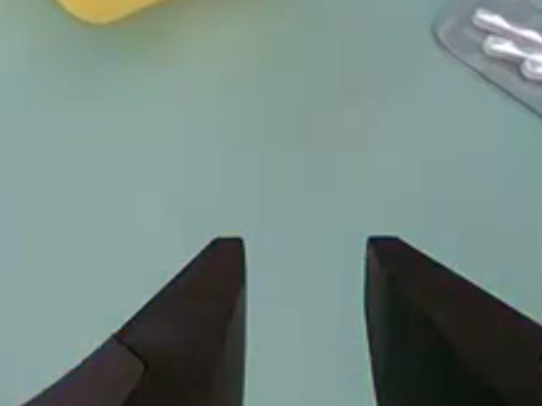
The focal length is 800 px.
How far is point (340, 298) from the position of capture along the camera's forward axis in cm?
34.4

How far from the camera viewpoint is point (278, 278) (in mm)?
336

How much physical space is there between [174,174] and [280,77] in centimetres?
10.6

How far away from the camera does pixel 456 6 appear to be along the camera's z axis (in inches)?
19.89

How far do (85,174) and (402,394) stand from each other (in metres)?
0.256

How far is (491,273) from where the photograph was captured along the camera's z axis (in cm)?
39.5

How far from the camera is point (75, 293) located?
29.1 centimetres

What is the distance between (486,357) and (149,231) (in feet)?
0.850

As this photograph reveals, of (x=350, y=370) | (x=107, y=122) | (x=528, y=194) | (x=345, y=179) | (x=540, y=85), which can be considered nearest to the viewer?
(x=350, y=370)

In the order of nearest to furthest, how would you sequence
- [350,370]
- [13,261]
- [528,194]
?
[13,261] < [350,370] < [528,194]

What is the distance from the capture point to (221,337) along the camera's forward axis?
0.246 ft

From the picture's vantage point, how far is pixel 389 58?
483mm

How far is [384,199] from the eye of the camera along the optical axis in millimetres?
398

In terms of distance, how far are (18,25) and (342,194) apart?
0.173 meters

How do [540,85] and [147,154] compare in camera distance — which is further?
[540,85]

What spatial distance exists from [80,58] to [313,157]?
12.2 centimetres

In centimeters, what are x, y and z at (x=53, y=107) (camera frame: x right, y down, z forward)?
(-9.5, -4.2, 34.3)

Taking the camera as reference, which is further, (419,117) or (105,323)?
(419,117)

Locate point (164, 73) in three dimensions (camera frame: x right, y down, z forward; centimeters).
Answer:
(-5.3, -6.4, 38.8)

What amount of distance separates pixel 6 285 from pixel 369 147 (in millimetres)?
209

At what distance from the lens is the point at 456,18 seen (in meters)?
0.508

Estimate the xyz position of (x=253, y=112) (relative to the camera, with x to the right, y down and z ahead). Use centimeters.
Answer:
(-0.9, -4.5, 39.8)

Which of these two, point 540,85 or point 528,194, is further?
point 540,85
